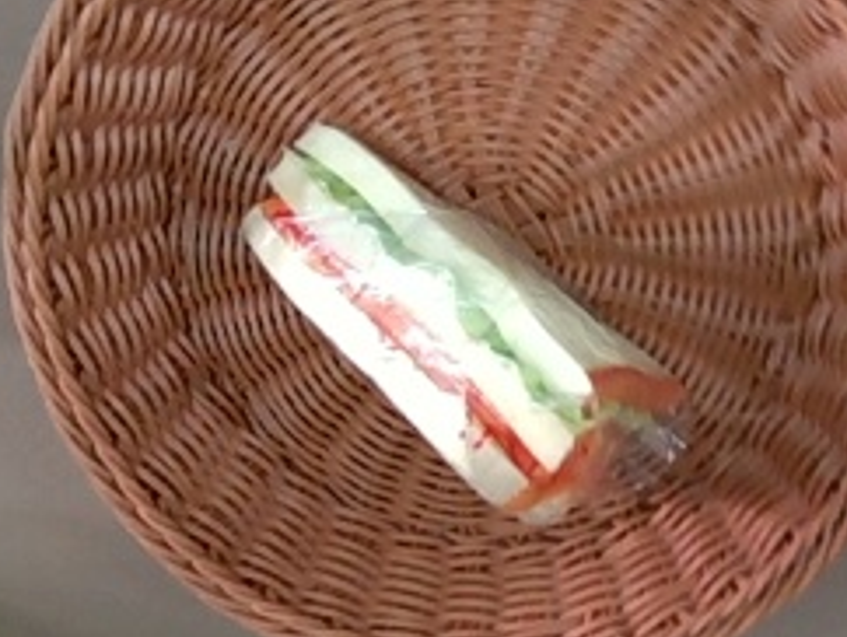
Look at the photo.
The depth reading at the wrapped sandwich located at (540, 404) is 360mm.
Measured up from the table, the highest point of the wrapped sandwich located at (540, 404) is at 129mm.
